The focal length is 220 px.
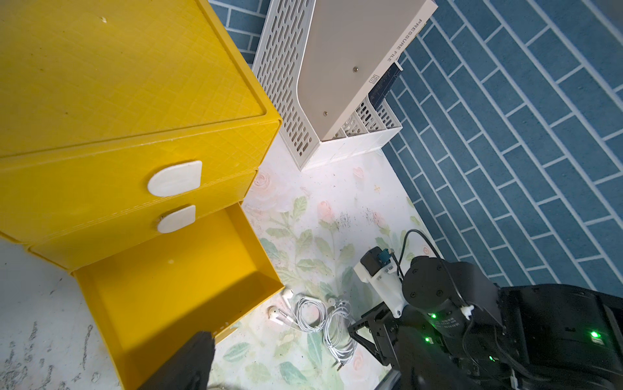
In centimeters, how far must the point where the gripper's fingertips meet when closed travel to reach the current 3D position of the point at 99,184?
14.8

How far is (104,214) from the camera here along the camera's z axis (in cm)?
16.1

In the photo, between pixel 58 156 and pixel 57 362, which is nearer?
pixel 58 156

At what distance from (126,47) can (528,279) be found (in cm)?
80.7

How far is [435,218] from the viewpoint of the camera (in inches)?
25.90

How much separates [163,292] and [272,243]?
0.168 m

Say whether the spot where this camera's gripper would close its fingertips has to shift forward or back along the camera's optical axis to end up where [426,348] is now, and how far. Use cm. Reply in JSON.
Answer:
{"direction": "back", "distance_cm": 1.9}

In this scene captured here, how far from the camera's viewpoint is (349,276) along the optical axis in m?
0.436

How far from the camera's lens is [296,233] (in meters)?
0.417

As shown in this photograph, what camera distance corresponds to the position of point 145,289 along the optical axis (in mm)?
276

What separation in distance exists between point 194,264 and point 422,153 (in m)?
0.642

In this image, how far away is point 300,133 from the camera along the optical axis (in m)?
0.455

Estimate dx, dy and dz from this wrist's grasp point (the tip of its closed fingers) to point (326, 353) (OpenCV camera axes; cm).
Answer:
(3.6, 17.0, 26.1)

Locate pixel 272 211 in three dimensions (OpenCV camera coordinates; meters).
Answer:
(-0.061, 0.005, 0.411)

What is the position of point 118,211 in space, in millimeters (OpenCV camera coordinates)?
(-142, 1, 167)

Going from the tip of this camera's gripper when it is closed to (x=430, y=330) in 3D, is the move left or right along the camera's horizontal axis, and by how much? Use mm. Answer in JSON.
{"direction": "right", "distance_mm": 132}

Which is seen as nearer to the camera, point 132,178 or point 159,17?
point 132,178

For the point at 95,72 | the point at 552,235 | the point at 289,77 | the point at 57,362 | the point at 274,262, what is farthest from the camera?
the point at 552,235

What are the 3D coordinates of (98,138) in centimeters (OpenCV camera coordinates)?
(-11.4, -3.7, 12.1)

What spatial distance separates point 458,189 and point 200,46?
658 millimetres

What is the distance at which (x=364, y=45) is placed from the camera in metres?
0.327

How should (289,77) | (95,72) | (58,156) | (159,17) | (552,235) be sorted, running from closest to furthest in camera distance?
(58,156), (95,72), (159,17), (289,77), (552,235)

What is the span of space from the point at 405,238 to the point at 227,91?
1.665ft

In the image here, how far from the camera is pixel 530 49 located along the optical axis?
0.439m

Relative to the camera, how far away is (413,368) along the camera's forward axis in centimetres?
7.7

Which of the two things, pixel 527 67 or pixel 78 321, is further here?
pixel 527 67

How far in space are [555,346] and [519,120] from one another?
1.594 feet
